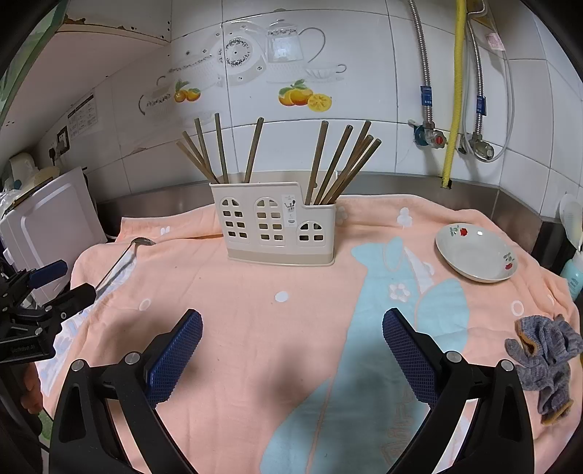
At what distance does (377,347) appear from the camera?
0.229 metres

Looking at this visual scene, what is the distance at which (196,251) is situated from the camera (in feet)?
1.396

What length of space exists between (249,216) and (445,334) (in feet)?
1.074

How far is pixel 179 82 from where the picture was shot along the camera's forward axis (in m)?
0.332

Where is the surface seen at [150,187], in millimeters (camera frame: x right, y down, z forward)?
(-357, -154, 477)

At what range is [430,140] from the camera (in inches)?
12.05

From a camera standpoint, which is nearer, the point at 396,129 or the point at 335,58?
the point at 335,58

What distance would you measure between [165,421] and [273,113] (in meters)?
0.503

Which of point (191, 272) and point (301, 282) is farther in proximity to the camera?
point (191, 272)

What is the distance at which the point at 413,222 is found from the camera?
1.392ft

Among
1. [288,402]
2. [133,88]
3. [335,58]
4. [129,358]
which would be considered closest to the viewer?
[129,358]

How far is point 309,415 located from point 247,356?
0.099 metres

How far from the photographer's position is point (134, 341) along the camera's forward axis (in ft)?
0.800

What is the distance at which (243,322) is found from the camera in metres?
0.277

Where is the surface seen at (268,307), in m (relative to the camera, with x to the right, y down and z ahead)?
(-0.030, 0.081, 0.299)

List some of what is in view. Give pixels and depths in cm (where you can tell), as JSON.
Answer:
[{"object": "crumpled grey glove", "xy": [543, 357]}, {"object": "cream utensil holder", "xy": [276, 222], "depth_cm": 33.2}, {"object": "whole worktop", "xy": [254, 328], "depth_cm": 26.9}, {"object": "shallow flowered dish", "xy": [475, 255], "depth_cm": 32.6}]

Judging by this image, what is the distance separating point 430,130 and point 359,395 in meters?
0.433

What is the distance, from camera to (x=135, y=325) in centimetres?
26.8
